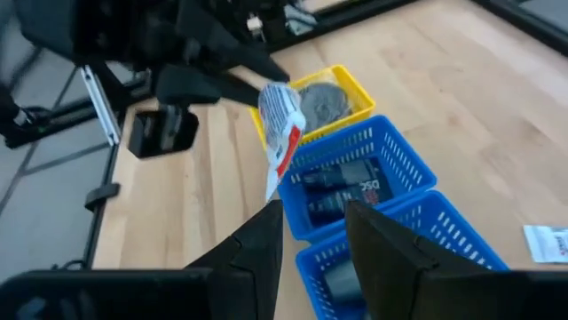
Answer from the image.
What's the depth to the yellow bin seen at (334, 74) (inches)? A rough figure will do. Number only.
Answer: 17
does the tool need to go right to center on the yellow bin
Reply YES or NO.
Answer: YES
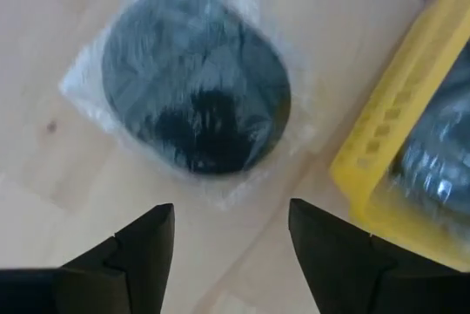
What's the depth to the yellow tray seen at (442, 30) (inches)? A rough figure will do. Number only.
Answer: 4
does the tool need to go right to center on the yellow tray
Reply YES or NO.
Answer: YES
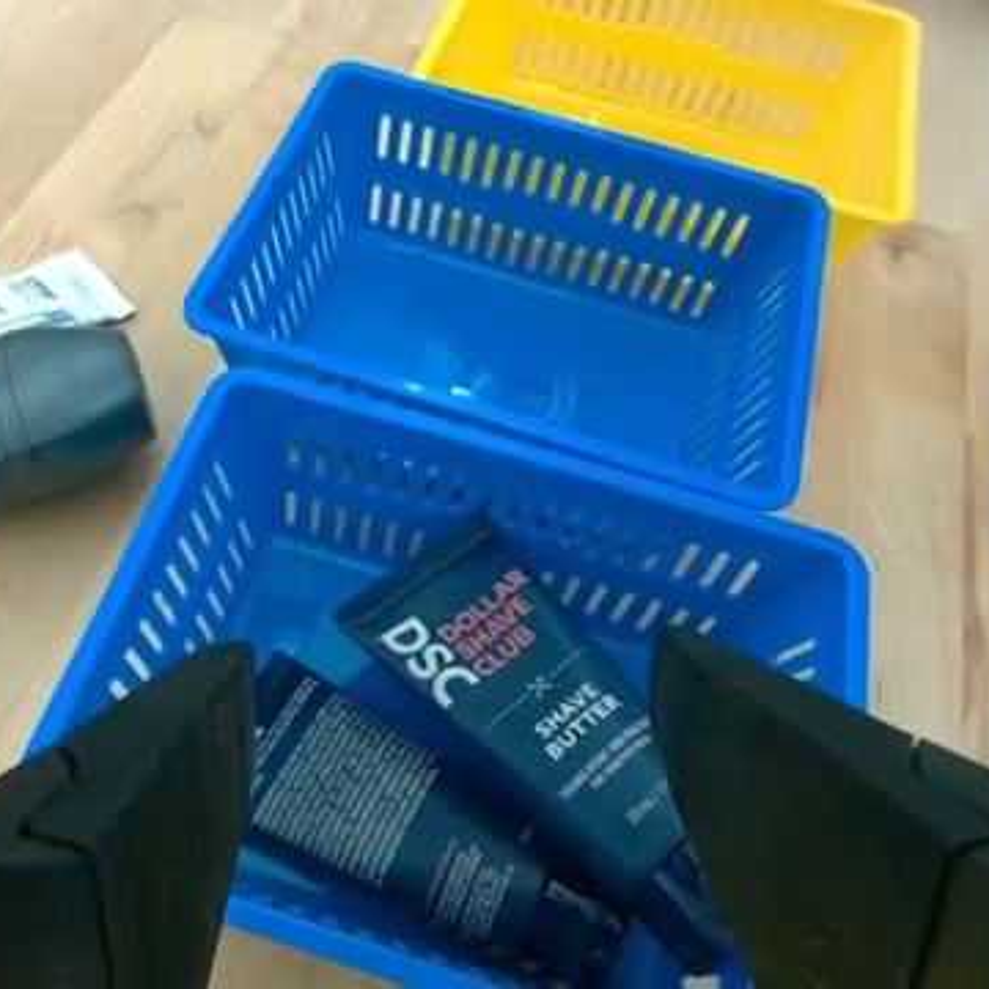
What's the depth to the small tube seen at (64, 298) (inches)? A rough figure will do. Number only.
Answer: 11
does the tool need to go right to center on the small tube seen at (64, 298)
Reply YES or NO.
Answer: NO
